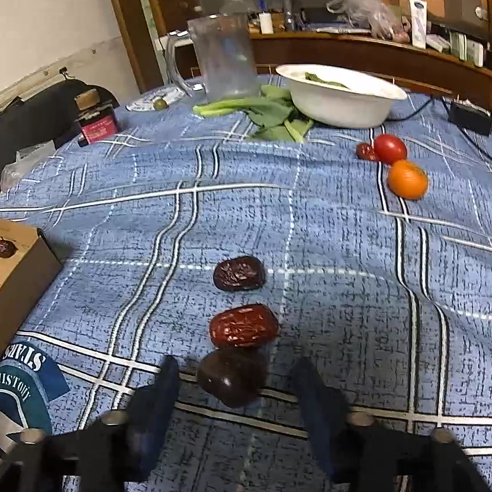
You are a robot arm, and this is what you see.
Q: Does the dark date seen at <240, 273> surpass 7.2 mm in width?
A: yes
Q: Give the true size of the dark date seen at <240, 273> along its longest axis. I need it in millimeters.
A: 27 mm
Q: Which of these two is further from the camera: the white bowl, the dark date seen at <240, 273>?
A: the white bowl
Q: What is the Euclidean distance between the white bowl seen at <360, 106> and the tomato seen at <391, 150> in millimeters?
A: 69 mm
